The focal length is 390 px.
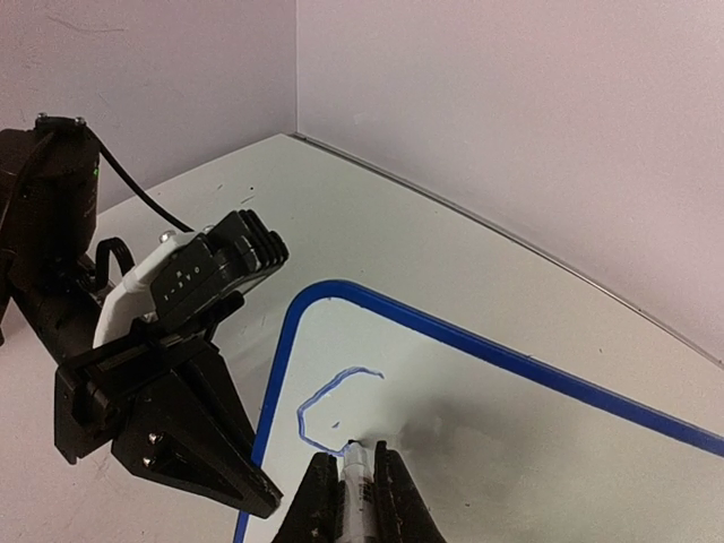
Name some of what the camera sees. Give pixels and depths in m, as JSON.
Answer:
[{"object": "marker", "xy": [355, 466], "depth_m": 0.087}]

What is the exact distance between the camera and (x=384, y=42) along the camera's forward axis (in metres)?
0.53

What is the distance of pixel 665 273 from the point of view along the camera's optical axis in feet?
1.29

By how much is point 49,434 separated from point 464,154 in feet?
2.00

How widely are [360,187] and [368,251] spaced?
0.502 ft

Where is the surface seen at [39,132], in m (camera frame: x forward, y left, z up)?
(0.142, 0.158, 0.070)

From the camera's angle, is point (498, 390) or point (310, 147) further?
point (310, 147)

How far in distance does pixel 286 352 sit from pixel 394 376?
41mm

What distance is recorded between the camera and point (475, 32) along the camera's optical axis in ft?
1.40

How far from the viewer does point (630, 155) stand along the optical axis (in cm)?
36.9

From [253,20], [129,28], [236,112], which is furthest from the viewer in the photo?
[236,112]

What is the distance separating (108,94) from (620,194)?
701 millimetres

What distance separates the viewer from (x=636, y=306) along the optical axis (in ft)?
1.45

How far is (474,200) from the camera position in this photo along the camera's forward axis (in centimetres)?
56.5

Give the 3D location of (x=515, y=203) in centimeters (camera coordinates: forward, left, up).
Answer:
(51.9, -23.0, 9.9)

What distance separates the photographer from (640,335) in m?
0.38

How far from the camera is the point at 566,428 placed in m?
0.11

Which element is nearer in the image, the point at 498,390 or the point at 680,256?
the point at 498,390
